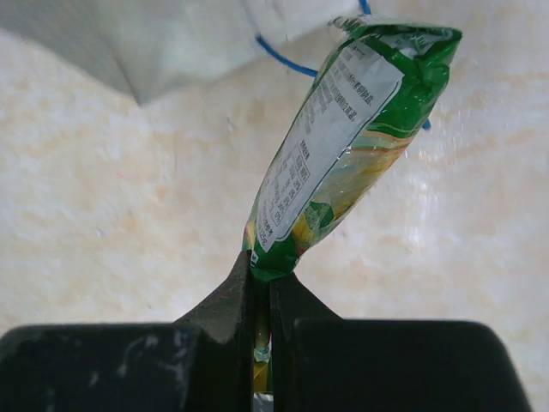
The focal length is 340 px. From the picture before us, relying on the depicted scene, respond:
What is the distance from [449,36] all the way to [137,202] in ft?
0.960

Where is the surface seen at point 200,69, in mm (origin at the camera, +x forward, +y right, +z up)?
(261, -58, 109)

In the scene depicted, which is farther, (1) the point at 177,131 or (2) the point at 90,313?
(2) the point at 90,313

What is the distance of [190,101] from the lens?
27.1cm

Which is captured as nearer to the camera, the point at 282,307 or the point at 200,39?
the point at 282,307

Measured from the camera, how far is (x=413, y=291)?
282mm

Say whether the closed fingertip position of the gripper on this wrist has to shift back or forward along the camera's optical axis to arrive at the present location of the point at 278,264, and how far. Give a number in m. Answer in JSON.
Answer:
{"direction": "back", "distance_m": 0.043}

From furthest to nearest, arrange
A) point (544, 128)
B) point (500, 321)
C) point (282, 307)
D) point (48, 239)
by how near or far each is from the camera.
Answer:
point (48, 239)
point (500, 321)
point (544, 128)
point (282, 307)

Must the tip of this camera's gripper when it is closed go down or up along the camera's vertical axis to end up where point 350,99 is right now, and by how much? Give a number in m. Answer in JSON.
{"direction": "up", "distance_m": 0.047}

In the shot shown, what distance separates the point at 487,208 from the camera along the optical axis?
0.821 ft

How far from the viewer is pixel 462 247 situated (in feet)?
0.862

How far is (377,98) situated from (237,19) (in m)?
0.210

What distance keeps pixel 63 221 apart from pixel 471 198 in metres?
0.371

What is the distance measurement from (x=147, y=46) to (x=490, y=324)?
0.360 meters

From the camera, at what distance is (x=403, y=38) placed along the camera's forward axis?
73mm

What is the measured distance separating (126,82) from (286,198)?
242mm

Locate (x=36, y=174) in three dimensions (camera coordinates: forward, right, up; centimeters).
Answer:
(32.4, -23.2, 3.3)

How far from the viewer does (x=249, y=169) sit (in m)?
0.279

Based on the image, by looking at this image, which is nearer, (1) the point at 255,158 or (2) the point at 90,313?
(1) the point at 255,158

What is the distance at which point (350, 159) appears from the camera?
0.083m

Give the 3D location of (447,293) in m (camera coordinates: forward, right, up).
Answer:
(0.276, 0.143, -0.070)

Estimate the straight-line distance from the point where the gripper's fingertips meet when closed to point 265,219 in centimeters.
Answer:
4.8

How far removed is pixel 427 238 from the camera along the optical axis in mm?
266

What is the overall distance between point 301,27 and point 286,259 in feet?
0.647

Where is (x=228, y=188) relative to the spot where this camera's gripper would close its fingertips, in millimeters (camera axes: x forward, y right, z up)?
(139, -35, 38)

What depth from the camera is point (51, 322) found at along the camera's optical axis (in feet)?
1.257

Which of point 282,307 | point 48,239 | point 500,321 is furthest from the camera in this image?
point 48,239
